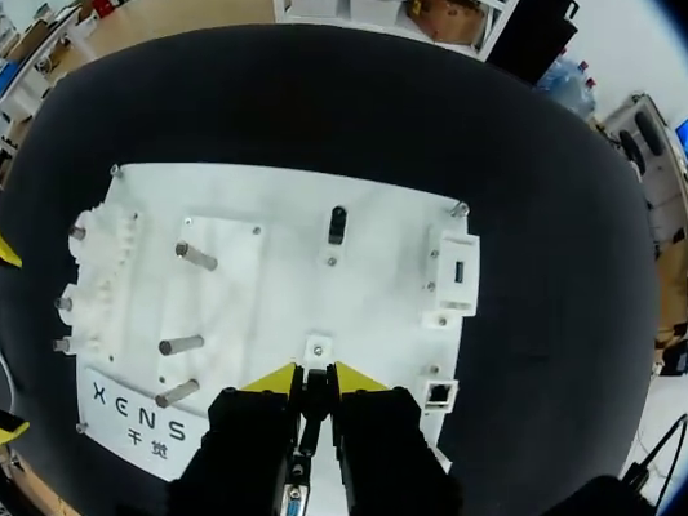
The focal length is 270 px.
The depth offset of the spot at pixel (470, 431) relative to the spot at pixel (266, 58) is -52 mm.
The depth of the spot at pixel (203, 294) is 153 mm.
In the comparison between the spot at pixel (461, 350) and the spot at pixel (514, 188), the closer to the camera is the spot at pixel (461, 350).
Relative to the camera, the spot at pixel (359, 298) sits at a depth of 163 mm.
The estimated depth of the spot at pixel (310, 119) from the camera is 194 mm.
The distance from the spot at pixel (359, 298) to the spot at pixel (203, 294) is 97 mm.
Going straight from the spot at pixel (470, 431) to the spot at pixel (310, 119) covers 269 mm.
